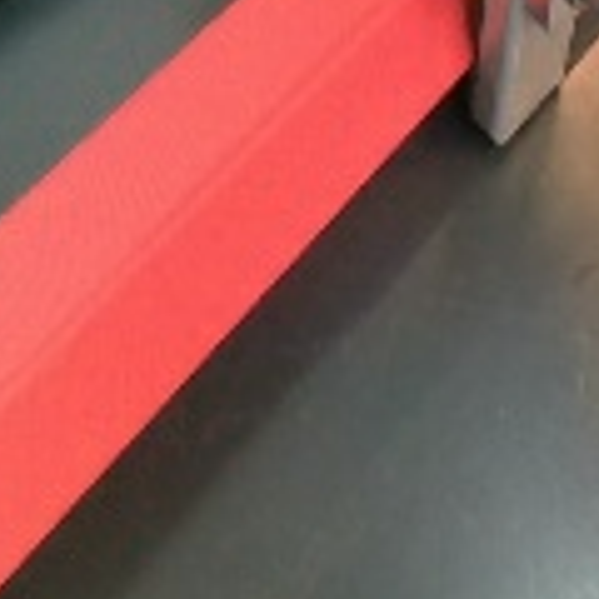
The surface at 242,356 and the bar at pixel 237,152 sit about 0.029 m from each other.
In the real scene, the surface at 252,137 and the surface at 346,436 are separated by 0.038 m, point to point.
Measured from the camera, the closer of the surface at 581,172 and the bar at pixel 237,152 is the bar at pixel 237,152.
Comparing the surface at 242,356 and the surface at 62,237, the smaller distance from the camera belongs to the surface at 62,237.
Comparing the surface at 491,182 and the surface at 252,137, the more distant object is the surface at 491,182.
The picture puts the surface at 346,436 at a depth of 0.123 m.
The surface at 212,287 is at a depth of 0.120 m.
